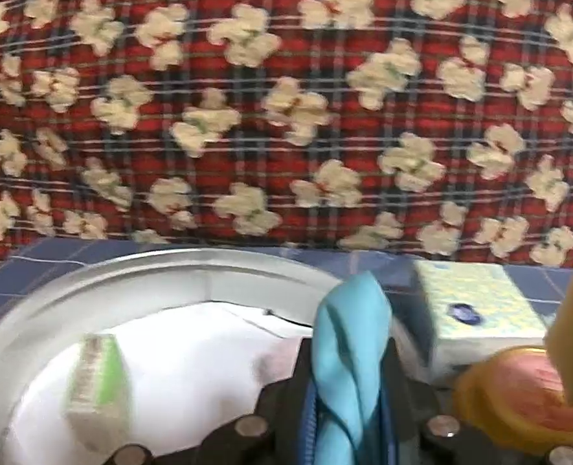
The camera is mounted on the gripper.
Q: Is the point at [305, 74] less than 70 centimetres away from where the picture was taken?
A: yes
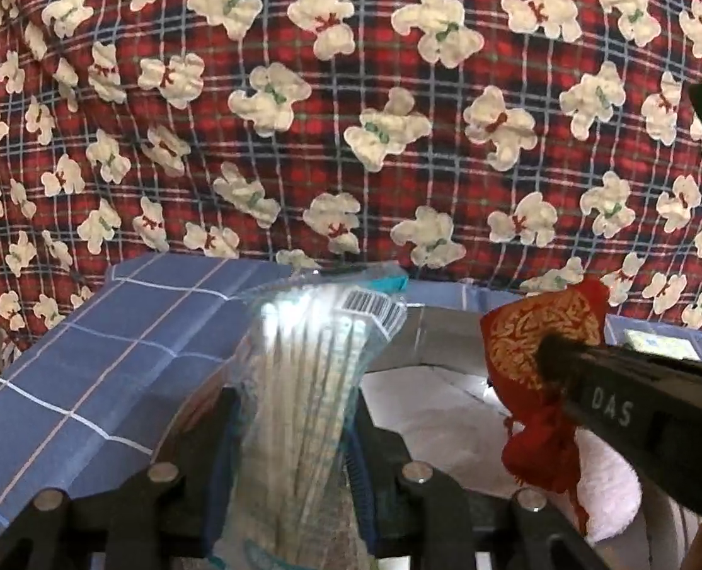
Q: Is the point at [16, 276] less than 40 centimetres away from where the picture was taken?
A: no
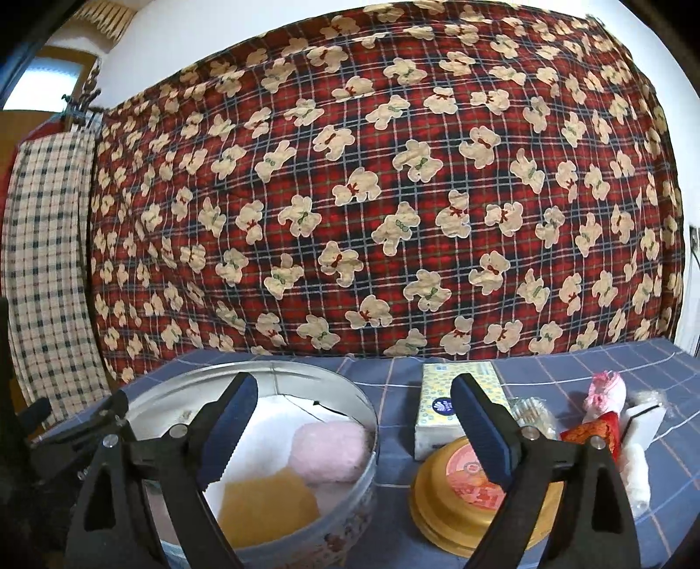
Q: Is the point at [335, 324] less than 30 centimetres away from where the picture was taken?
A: no
